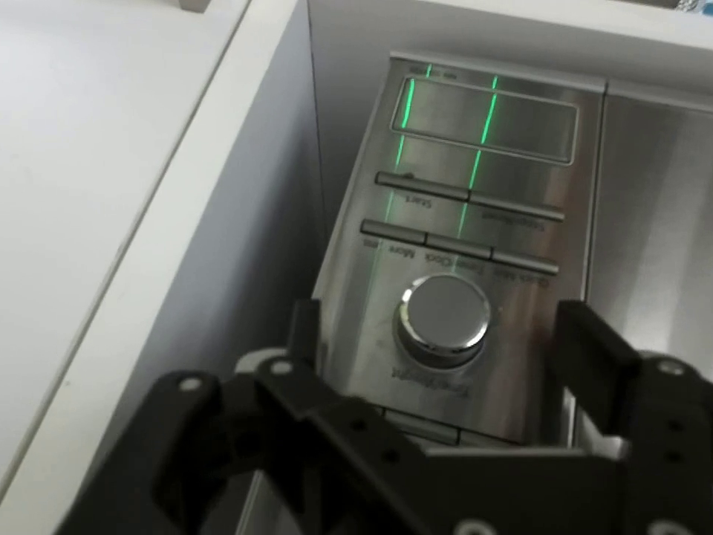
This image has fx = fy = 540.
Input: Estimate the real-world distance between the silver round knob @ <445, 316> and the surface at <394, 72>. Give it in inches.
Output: 4.5
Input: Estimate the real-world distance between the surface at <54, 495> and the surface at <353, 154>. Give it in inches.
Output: 8.9
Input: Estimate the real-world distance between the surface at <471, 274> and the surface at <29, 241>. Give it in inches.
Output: 5.8
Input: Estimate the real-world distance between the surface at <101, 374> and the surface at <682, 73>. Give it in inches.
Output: 9.5
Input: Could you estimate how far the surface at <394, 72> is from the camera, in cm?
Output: 22.7
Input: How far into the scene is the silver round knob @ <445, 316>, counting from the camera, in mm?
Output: 168
